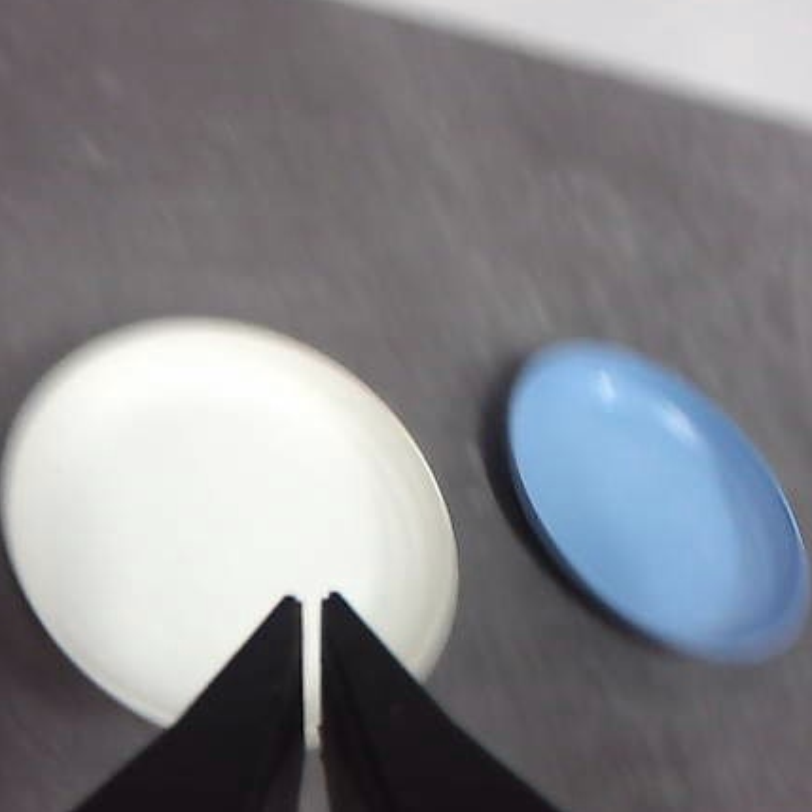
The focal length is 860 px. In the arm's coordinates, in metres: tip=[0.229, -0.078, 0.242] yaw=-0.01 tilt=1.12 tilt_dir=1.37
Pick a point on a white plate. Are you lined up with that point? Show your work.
White plate: at (224, 508)
Spot straight below the gripper: below the image
Offset right in the image ≈ 0.036 m
Offset up in the image ≈ 0.169 m
Image right, in the arm's axes = (cos(yaw), sin(yaw)) = (cos(-0.01), sin(-0.01)) = (1.000, -0.010)
Image up, in the arm's axes = (-sin(yaw), cos(yaw)) = (0.010, 1.000)
Move = offset right × image right + offset up × image up = 0.036 × (1.000, -0.010) + 0.169 × (0.010, 1.000) = (0.038, 0.169) m
Goal = tip + move = (0.229, -0.078) + (0.038, 0.169) = (0.267, 0.091) m
Length of the move = √(0.038² + 0.169²) = 0.173 m
Lined up (within 0.02 m)? 0.173 ≥ 0.02, so no
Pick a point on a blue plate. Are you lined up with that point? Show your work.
Blue plate: at (659, 500)
Spot straight below the gripper: below the image
Offset right in the image ≈ 0.302 m
Offset up in the image ≈ 0.244 m
Image right, in the arm's axes = (cos(yaw), sin(yaw)) = (cos(-0.01), sin(-0.01)) = (1.000, -0.010)
Image up, in the arm's axes = (-sin(yaw), cos(yaw)) = (0.010, 1.000)
Move = offset right × image right + offset up × image up = 0.302 × (1.000, -0.010) + 0.244 × (0.010, 1.000) = (0.304, 0.241) m
Goal = tip + move = (0.229, -0.078) + (0.304, 0.241) = (0.533, 0.163) m
Length of the move = √(0.304² + 0.241²) = 0.388 m
Lined up (within 0.02 m)? 0.388 ≥ 0.02, so no
